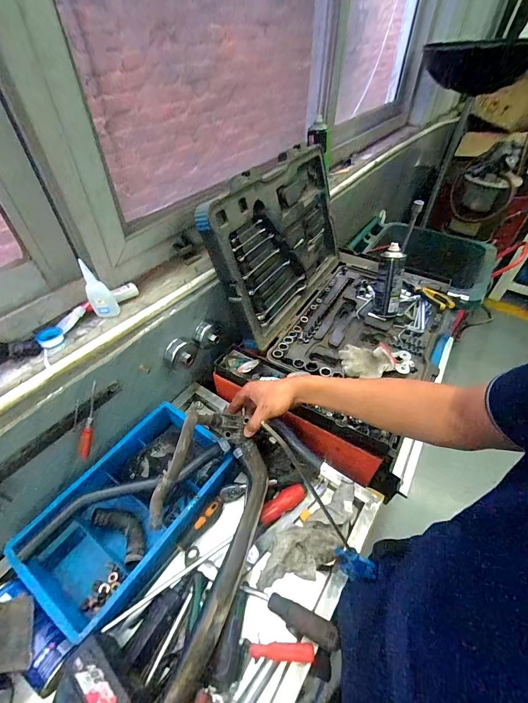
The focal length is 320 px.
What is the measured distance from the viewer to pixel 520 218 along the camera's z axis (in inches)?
79.88

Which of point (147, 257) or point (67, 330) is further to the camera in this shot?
point (147, 257)

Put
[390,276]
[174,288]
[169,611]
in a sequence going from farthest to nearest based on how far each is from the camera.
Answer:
1. [390,276]
2. [174,288]
3. [169,611]

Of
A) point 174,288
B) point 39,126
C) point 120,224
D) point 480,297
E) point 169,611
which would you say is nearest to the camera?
point 39,126

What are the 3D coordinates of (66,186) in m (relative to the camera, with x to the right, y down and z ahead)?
(-0.306, -0.256, 0.492)

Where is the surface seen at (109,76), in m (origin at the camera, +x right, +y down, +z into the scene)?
(-0.704, -1.258, 1.453)

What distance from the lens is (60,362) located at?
1.676ft

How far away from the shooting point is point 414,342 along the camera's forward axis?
2.717 feet

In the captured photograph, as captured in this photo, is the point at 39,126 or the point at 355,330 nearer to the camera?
the point at 39,126

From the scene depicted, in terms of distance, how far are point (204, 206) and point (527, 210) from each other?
2.389 m

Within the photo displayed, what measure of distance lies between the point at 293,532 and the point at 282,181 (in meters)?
0.789

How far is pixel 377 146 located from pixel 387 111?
0.163 metres

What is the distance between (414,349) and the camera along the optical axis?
807 millimetres

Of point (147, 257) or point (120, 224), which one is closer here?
point (120, 224)

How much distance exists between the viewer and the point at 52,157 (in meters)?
0.463

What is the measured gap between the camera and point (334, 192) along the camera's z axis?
1106 millimetres

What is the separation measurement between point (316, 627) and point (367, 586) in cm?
10.8

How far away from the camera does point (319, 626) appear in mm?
468

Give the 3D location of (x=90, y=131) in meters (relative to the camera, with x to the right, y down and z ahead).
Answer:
(-0.256, -0.327, 0.471)

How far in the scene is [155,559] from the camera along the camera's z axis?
0.536 metres

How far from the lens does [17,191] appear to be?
483 millimetres

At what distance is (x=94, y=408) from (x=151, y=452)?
0.145 meters

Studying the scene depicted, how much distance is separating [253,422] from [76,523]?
0.368 metres
